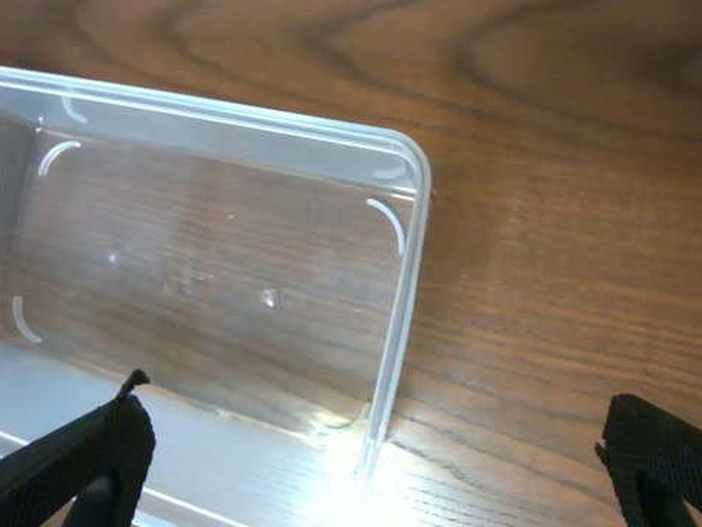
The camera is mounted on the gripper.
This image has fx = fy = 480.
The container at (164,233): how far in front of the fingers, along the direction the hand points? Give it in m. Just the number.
0.224
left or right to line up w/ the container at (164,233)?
left
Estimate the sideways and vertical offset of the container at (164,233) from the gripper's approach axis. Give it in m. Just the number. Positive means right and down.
-0.141, 0.044
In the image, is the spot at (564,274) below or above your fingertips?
above
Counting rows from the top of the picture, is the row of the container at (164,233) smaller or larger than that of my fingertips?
smaller
